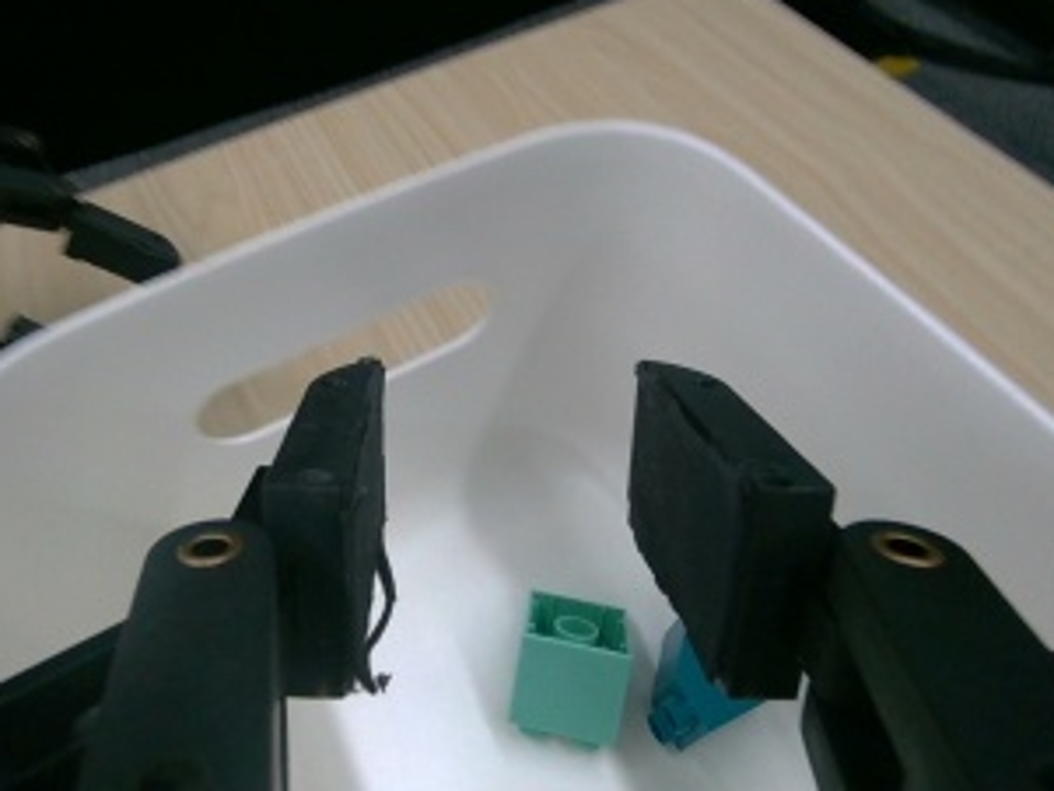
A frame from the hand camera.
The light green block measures 3.1cm across.
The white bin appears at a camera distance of 15.5cm.
